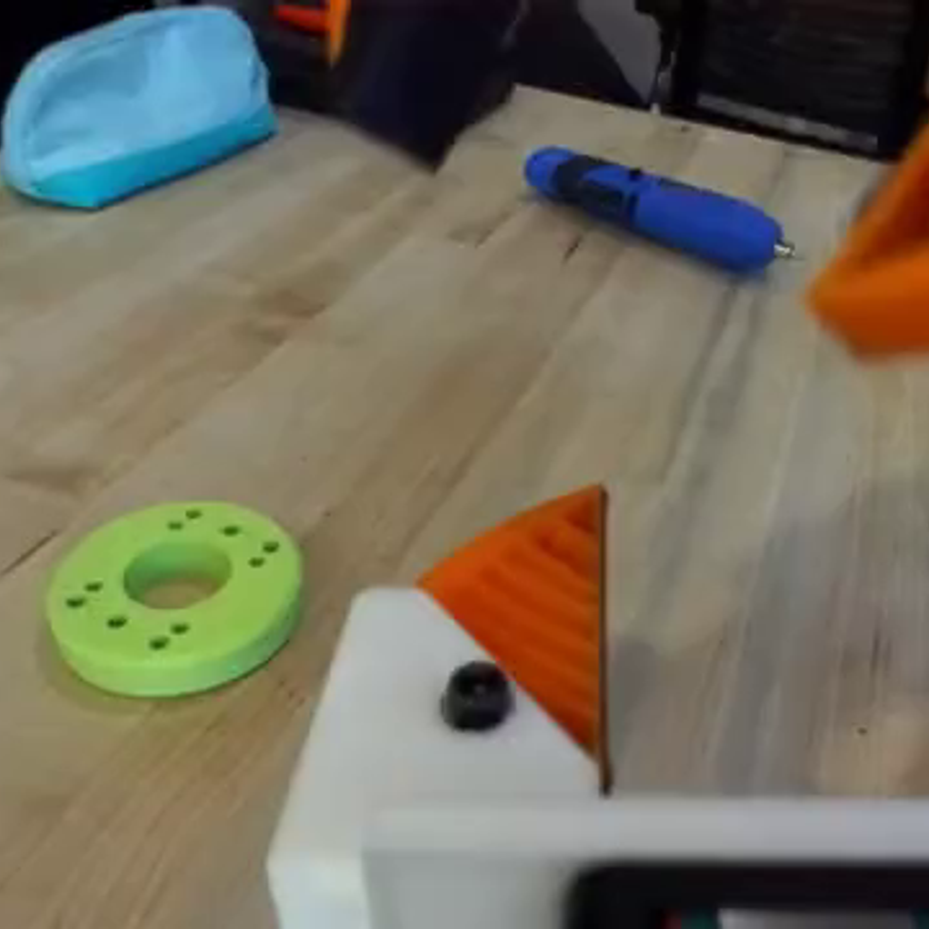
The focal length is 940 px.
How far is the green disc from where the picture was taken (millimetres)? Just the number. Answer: 362
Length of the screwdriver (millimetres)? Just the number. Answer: 215
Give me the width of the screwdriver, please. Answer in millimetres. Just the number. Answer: 44
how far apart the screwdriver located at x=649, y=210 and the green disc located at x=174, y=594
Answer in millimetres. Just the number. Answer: 432
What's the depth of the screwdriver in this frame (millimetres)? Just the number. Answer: 665
